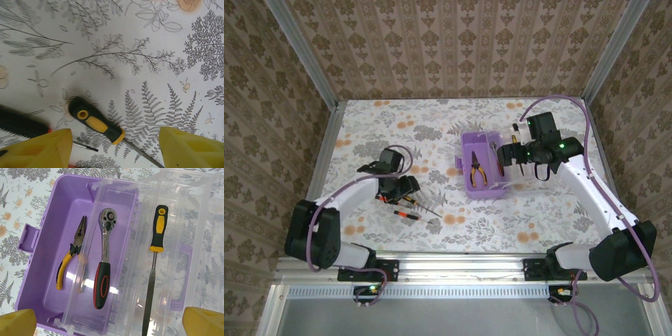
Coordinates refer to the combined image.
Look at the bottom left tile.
How far the fingers are from the shiny wrench at column 103, row 259 in centimeters? Reply in plain English.
Roughly 12.6 cm.
What is the remaining forward travel for the fingers to reach the pliers at column 69, row 258 in centimeters? Reply in plain English.
The pliers at column 69, row 258: 20.4 cm.
Estimate how far the pliers at column 69, row 258 sits to the left or right of the gripper tips. [centimeters] Reply in plain English.
That's 7.7 cm to the left.
